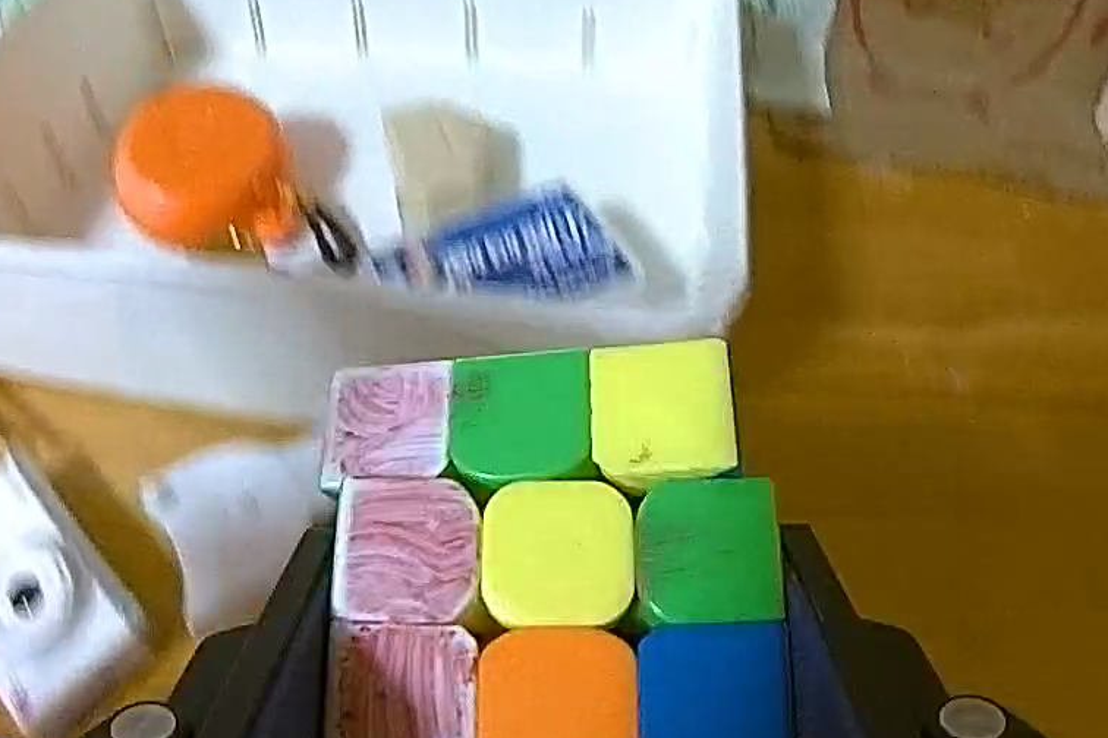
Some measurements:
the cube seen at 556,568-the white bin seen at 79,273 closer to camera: cube
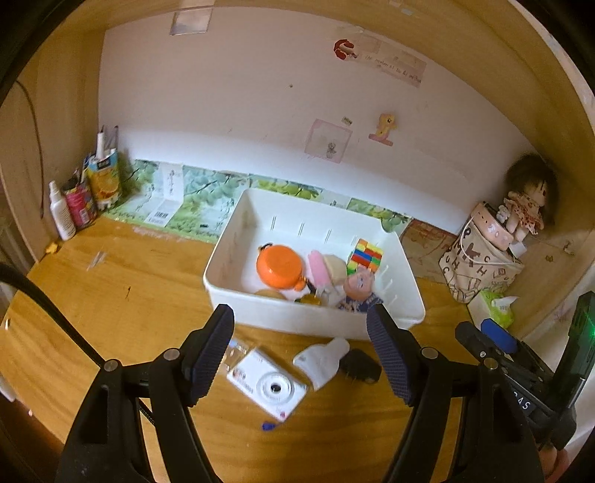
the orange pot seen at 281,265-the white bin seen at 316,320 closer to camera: white bin
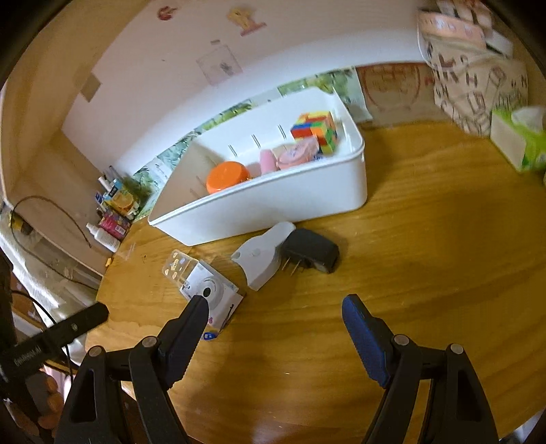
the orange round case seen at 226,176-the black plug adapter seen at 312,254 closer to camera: black plug adapter
